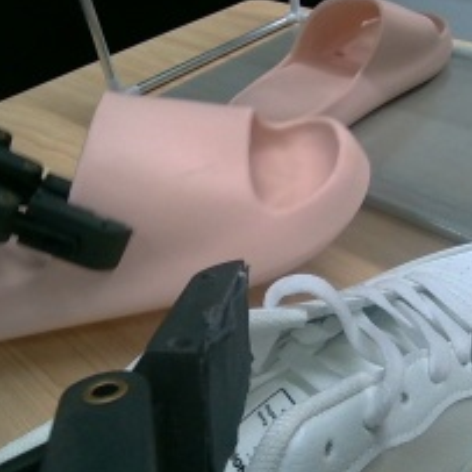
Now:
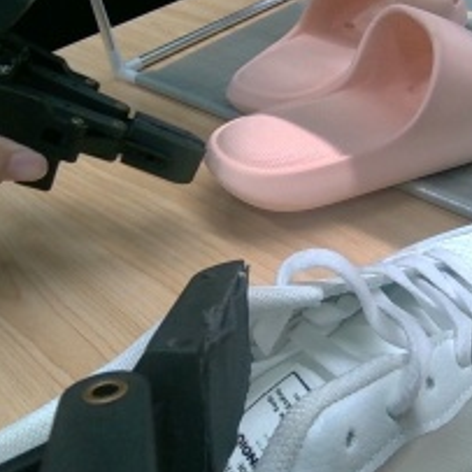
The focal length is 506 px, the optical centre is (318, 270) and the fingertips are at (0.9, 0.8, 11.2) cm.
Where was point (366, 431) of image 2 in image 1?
[343, 441]
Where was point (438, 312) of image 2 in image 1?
[414, 332]
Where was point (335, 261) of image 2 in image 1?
[319, 286]
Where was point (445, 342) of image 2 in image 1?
[419, 361]
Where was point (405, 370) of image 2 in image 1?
[380, 386]
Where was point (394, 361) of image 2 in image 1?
[371, 377]
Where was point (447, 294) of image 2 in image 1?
[424, 315]
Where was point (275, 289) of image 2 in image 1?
[263, 312]
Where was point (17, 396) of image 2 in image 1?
[18, 413]
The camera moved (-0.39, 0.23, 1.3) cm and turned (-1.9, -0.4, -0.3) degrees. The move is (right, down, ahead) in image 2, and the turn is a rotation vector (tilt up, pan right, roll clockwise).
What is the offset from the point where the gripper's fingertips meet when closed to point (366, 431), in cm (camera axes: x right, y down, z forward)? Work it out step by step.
Match in image 1: (343, 441)
Lens distortion: small
Corrected for the turn = (343, 441) rotated by (1.9, 0.4, 0.3) degrees = (345, 423)
Shift in x = 345 − 366 = -21 px
Pixels from centre = 345 − 318 = 27 px
Depth = (focal length × move right − pixels from centre × move ahead) ÷ shift = (506 × (-0.39) − 27 × 1.3) ÷ (-21) = (-197.34 − 35.1) ÷ (-21) = -232.44 ÷ (-21) = 11.1 cm
Right of the camera = (x − centre x) × depth ÷ focal length = (366 − 318) × 11.1 ÷ 506 = 1.1 cm
Down from the camera = (y − centre y) × depth ÷ focal length = (431 − 270) × 11.1 ÷ 506 = 3.5 cm
Offset = (right, down, depth) − fingertips = (1.1, 3.5, 11.1) − (0.9, 0.8, 11.2) = (0.2, 2.7, -0.1) cm
If I closed now, would that point be between the fingertips? no
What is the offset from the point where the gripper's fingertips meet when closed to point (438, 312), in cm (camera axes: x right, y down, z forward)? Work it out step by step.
Match in image 1: (414, 332)
Lens distortion: small
Corrected for the turn = (414, 332) rotated by (1.9, 0.4, 0.3) degrees = (417, 316)
Shift in x = 417 − 438 = -21 px
Pixels from centre = 417 − 318 = 99 px
Depth = (focal length × move right − pixels from centre × move ahead) ÷ shift = (506 × (-0.39) − 99 × 1.3) ÷ (-21) = (-197.34 − 128.7) ÷ (-21) = -326.04 ÷ (-21) = 15.5 cm
Right of the camera = (x − centre x) × depth ÷ focal length = (438 − 318) × 15.5 ÷ 506 = 3.7 cm
Down from the camera = (y − centre y) × depth ÷ focal length = (312 − 270) × 15.5 ÷ 506 = 1.3 cm
Offset = (right, down, depth) − fingertips = (3.7, 1.3, 15.5) − (0.9, 0.8, 11.2) = (2.8, 0.5, 4.3) cm
If I closed now, would that point be between the fingertips? no
